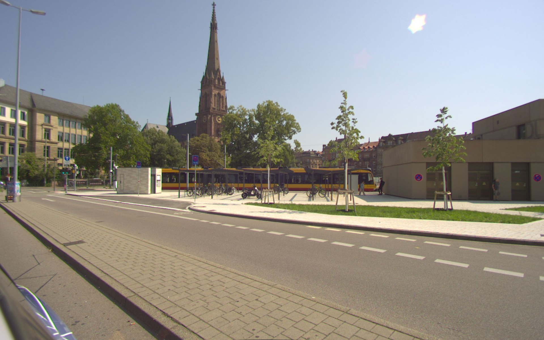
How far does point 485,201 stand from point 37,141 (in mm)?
92106

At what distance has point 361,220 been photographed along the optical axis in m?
10.8

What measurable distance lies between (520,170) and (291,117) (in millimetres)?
52710

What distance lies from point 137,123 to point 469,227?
79260 mm

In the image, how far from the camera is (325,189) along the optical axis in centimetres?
3160

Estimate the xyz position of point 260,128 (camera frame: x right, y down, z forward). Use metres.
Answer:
(-1.81, -9.56, 68.06)

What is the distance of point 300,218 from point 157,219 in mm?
5735

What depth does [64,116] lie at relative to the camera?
260 ft

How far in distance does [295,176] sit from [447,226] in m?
30.5

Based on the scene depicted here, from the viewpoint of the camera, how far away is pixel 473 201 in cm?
2082

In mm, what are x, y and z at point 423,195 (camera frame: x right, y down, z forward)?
(12084, 2029, 21942)

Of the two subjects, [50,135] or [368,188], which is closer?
[368,188]

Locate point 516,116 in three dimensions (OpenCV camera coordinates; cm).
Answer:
(2071, -427, 2358)

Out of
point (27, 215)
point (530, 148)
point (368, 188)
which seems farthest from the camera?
point (368, 188)

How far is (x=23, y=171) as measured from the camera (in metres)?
64.0

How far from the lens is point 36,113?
72.9 meters

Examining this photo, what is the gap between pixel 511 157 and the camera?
21159mm

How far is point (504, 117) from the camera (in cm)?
2498

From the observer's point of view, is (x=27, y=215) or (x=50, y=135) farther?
(x=50, y=135)

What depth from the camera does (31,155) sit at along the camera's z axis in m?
72.8

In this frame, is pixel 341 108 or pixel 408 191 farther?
pixel 408 191

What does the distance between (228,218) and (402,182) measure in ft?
60.4

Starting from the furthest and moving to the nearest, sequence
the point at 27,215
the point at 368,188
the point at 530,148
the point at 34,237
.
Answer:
the point at 368,188 → the point at 530,148 → the point at 27,215 → the point at 34,237
